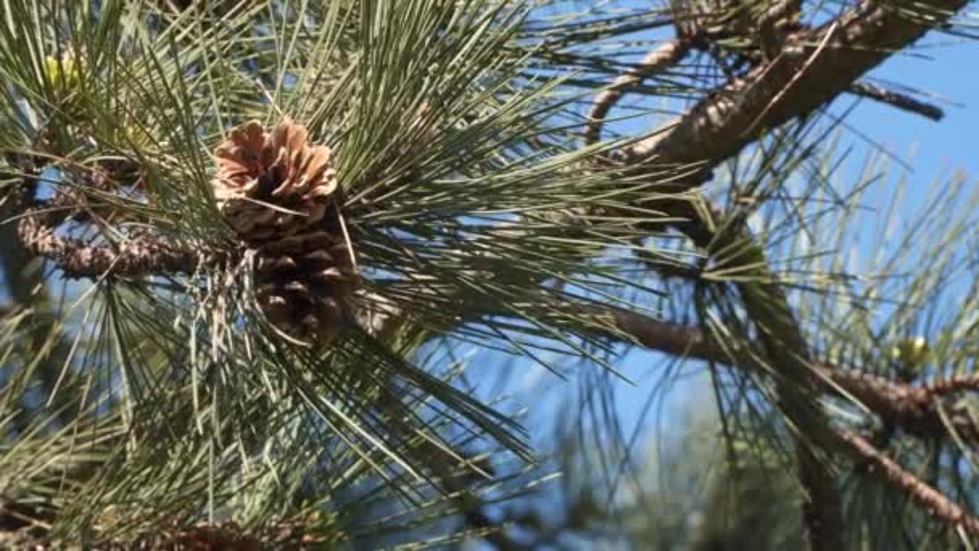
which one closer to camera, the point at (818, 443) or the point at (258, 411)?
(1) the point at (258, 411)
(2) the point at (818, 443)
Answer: (1) the point at (258, 411)
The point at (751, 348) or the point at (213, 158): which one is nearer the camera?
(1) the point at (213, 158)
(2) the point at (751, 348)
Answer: (1) the point at (213, 158)
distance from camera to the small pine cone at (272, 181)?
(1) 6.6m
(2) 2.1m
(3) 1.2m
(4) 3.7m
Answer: (3) 1.2m
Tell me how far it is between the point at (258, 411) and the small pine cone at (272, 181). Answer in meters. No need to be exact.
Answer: 0.2m
